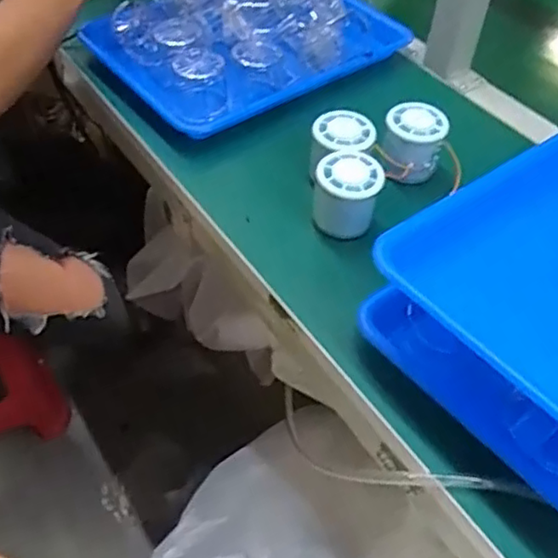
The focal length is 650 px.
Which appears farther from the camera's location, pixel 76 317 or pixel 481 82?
pixel 76 317

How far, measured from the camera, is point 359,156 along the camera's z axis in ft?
1.845

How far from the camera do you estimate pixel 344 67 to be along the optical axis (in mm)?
734

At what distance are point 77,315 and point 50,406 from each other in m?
0.421

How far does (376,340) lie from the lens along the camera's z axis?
48.4cm

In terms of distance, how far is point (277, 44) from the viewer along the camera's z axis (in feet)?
2.322

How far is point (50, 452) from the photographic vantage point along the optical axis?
3.846 ft

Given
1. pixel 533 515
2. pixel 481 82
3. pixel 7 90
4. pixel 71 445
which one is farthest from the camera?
pixel 71 445

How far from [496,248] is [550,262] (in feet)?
0.137

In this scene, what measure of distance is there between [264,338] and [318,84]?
296mm

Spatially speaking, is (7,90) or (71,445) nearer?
(7,90)

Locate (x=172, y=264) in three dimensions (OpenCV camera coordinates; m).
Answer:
(-0.136, -0.019, 0.822)

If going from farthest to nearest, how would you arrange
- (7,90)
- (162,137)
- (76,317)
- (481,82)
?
1. (76,317)
2. (481,82)
3. (162,137)
4. (7,90)

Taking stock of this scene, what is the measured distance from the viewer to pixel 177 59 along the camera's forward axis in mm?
637

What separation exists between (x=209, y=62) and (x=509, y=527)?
500mm

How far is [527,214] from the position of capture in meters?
0.487

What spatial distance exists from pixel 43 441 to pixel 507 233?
96.2cm

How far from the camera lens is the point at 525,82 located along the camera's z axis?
1716 millimetres

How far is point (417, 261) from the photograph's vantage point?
0.450m

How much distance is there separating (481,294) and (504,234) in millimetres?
53

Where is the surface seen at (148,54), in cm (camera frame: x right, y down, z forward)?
(-15.1, -25.8, 72.7)

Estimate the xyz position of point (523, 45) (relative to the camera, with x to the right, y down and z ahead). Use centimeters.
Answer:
(63.3, -60.4, 164.5)

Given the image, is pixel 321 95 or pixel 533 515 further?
pixel 321 95
